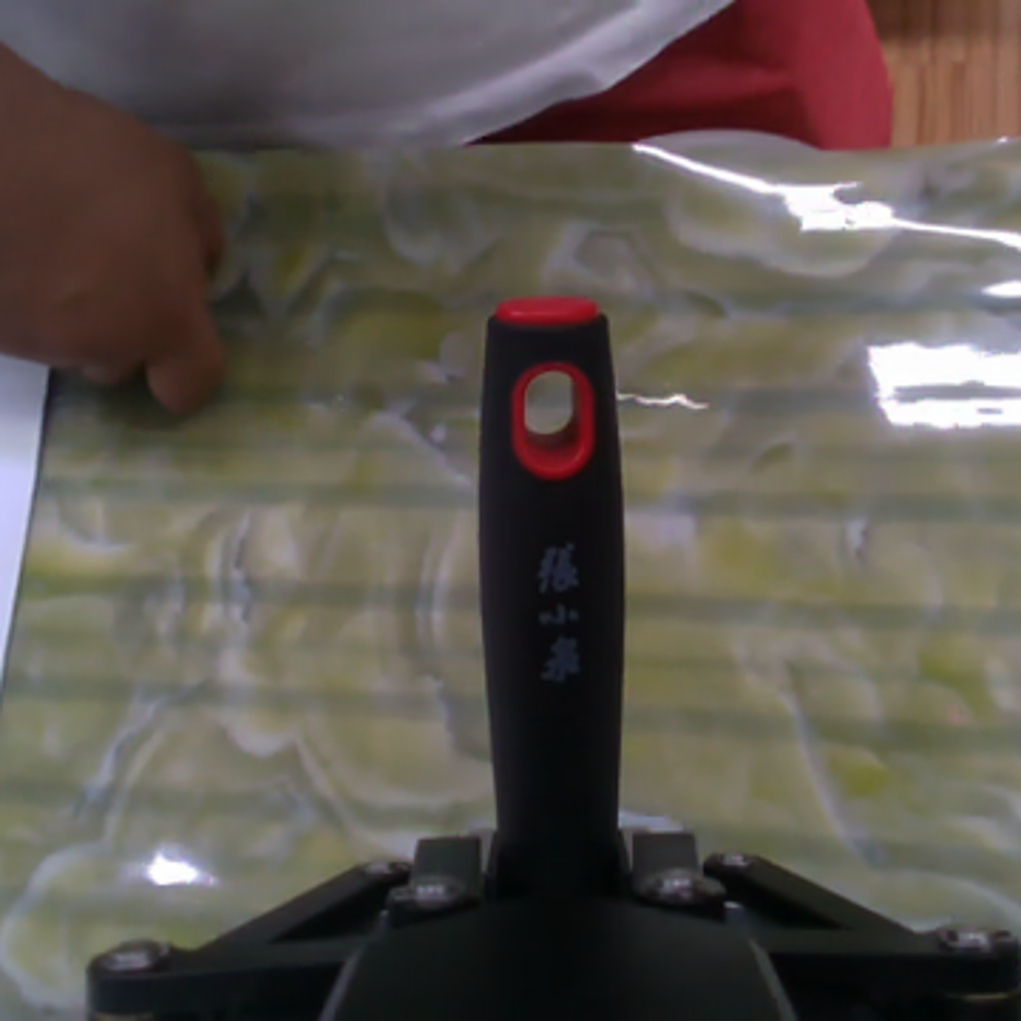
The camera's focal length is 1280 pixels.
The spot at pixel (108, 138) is ten centimetres above the table.
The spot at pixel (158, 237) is seven centimetres above the table.
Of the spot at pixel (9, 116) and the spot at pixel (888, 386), the spot at pixel (888, 386) is lower.
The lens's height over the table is forty-six centimetres.
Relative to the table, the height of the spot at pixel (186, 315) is four centimetres.
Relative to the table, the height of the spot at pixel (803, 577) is zero centimetres.
